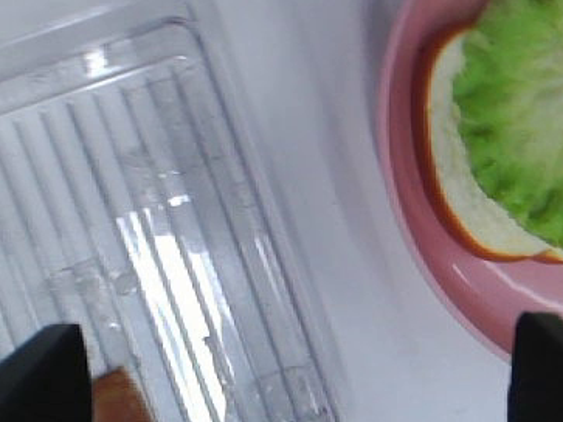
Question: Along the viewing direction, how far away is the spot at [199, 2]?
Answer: About 0.308 meters.

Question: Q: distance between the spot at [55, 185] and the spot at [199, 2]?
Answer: ~0.095 meters

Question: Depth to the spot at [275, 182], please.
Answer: I'd estimate 0.317 meters.

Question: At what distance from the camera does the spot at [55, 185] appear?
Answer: 0.313 meters from the camera.

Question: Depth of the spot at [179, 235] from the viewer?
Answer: That's 0.317 meters.

